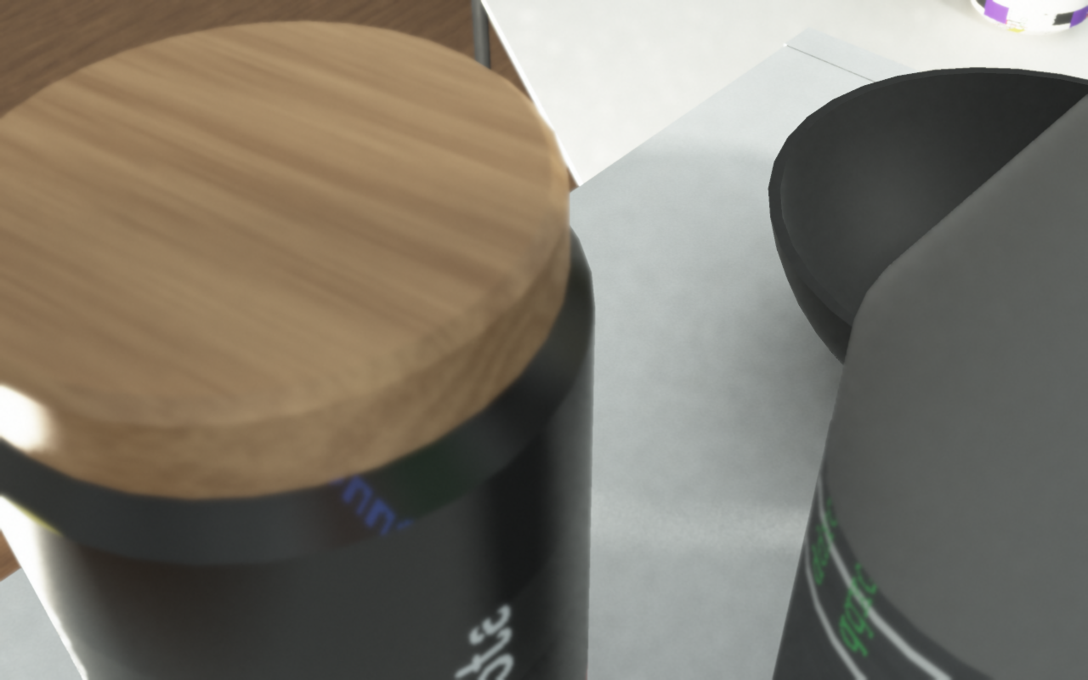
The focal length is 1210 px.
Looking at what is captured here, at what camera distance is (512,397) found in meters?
0.137

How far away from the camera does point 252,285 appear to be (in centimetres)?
12.7

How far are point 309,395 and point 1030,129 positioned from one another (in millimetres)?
288

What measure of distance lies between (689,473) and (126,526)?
191 millimetres

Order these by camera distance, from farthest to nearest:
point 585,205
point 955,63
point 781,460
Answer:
1. point 955,63
2. point 585,205
3. point 781,460

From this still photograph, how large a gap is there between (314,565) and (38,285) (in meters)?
0.042

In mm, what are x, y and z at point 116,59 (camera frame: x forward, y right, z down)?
(159, -57, -37)

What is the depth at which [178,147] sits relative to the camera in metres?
0.145

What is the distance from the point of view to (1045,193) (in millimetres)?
118

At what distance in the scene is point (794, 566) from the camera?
279mm

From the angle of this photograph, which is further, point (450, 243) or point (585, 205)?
point (585, 205)

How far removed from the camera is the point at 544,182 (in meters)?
0.139

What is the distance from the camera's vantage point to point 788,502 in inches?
11.53

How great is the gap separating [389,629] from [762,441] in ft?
0.598

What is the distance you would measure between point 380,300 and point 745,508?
18.5 cm

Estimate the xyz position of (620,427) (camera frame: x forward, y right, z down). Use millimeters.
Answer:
(311, 20, 23)

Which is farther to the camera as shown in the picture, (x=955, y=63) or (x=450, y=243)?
(x=955, y=63)

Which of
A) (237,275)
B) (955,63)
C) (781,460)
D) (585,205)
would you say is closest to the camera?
(237,275)

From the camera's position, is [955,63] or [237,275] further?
[955,63]

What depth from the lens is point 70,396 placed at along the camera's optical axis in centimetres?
11.7

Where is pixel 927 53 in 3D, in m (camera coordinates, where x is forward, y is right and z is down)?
(0.689, 0.219, -0.164)

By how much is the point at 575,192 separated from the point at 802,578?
0.754ft

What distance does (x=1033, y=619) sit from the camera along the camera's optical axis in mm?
123
